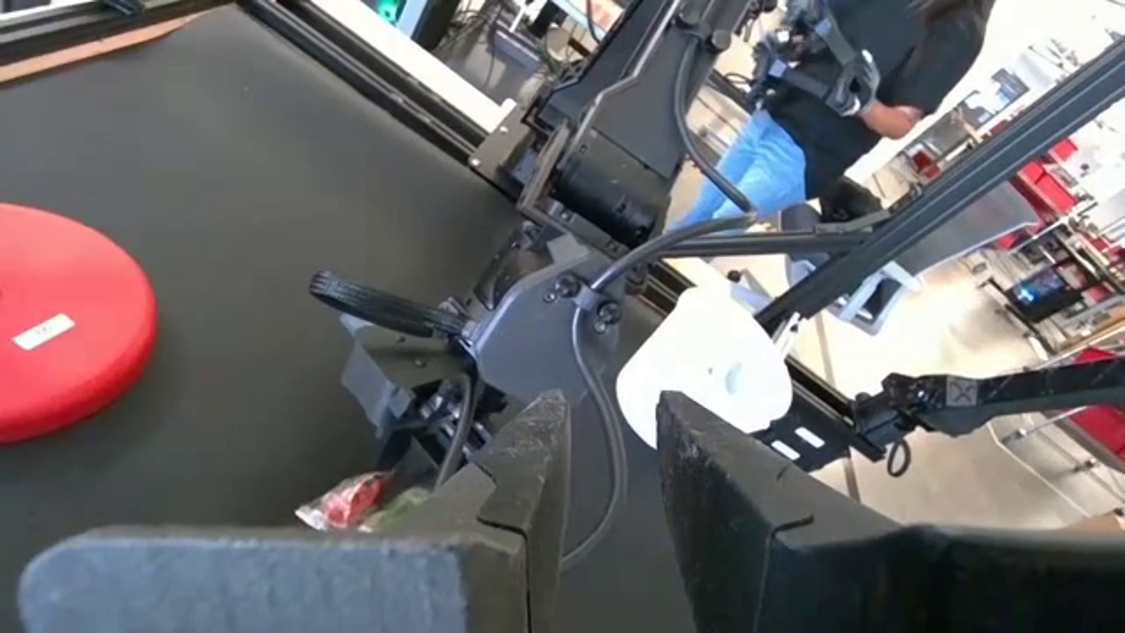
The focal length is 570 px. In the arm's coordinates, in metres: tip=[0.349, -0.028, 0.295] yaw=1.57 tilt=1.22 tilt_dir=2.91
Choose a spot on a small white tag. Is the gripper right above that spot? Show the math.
Small white tag: pixel (57, 324)
Where the gripper would land: below the image
Gap right in the image ≈ -0.178 m
Gap up in the image ≈ 0.159 m
Image right, in the arm's axes = (cos(yaw), sin(yaw)) = (cos(1.57), sin(1.57)) = (0.001, 1.000)
Image up, in the arm's axes = (-sin(yaw), cos(yaw)) = (-1.000, 0.001)
Move = gap right * image right + gap up * image up = -0.178 * (0.001, 1.000) + 0.159 * (-1.000, 0.001) = (-0.159, -0.178) m
Target = tip + move = (0.349, -0.028) + (-0.159, -0.178) = (0.190, -0.206) m
Length of the move = sqrt((-0.159)^2 + (-0.178)^2) = 0.239 m
Lined up (within 0.02 m)? 0.239 >= 0.02, so no
